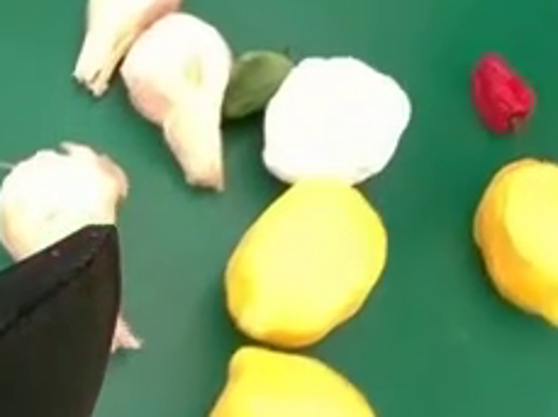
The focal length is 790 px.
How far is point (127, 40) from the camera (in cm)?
31.7
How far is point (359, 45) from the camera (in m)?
0.391
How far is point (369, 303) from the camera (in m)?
0.309
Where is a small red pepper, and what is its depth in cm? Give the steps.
Position in the image: (500, 89)
Edge pixels: (473, 71), (525, 123)
Size in pixels = √((525 - 473)² + (123 - 71)²) = 74 px
True size ≈ 3.6 cm
Distance from the camera = focal length · true size / size in pixels = 790 · 3.6 / 74 = 38.4 cm
